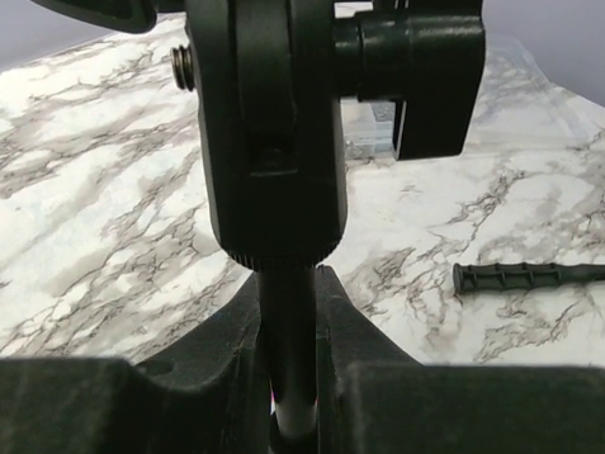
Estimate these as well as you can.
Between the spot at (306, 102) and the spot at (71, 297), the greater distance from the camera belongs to the spot at (71, 297).
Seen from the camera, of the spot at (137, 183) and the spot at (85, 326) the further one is the spot at (137, 183).
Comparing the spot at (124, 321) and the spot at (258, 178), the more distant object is the spot at (124, 321).
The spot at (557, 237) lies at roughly 15.3 inches from the camera.
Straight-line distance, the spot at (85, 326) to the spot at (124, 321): 1.1 inches.
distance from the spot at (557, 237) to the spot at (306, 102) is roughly 15.2 inches
